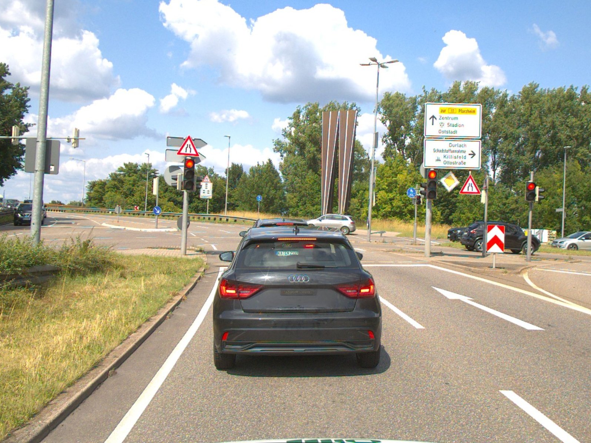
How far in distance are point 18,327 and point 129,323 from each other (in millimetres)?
1332

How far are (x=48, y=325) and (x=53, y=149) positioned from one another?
4775 millimetres

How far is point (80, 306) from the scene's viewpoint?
8656 mm

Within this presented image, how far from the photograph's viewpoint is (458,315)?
9556mm

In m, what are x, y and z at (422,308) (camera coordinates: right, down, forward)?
(2.14, 1.40, 10.02)

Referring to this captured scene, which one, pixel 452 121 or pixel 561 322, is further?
pixel 452 121

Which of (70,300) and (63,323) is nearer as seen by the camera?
(63,323)

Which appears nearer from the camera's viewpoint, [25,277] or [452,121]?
[25,277]

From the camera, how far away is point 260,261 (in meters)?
5.88

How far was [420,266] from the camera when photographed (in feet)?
60.3

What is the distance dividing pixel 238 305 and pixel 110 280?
6.67 metres

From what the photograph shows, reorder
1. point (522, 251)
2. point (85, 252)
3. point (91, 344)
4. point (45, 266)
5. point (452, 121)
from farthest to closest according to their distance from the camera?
point (522, 251) → point (452, 121) → point (85, 252) → point (45, 266) → point (91, 344)

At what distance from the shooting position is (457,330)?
8.14 m

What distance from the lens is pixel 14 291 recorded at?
8.74m

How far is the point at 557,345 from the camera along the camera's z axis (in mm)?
7410

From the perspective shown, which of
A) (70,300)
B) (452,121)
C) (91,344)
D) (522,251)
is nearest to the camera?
(91,344)

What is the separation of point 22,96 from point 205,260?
42188 mm

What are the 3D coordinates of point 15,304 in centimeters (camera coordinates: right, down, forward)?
(-375, 106, 802)

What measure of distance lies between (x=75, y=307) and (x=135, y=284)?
2807mm

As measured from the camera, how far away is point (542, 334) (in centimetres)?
807

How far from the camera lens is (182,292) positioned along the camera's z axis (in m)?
11.4

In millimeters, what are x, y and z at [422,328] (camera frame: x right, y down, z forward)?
(1751, 1407, 8195)

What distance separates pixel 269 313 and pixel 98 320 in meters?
3.23
